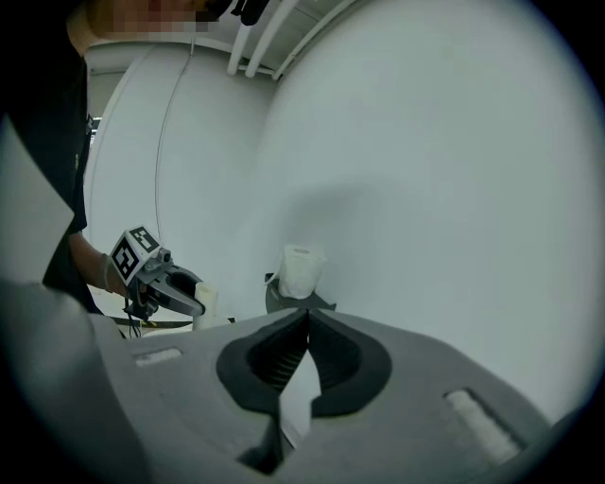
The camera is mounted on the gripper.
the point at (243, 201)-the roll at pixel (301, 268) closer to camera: the roll at pixel (301, 268)
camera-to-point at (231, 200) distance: 1.053 m
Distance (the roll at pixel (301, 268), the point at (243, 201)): 1.008 m
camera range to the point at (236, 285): 1.115 m
